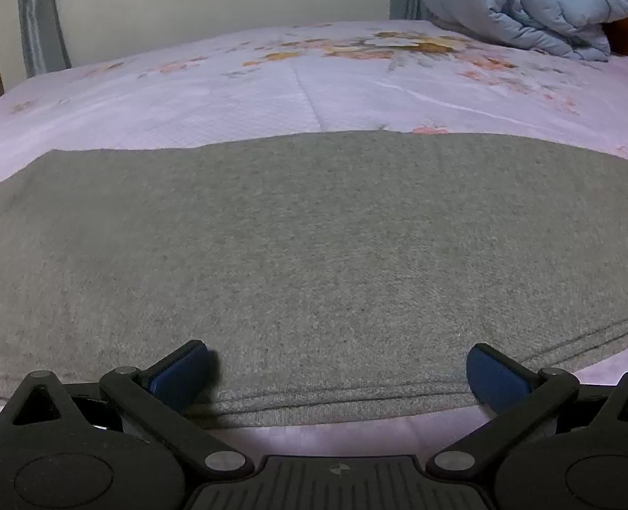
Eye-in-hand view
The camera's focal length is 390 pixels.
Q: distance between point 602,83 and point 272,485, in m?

approx 0.788 metres

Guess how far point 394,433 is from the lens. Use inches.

4.5 inches, roughly.

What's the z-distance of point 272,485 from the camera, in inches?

It's about 2.2 inches away.

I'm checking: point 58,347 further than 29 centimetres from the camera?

No

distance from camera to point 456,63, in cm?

About 53.2 centimetres from the camera.

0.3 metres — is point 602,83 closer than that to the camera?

No

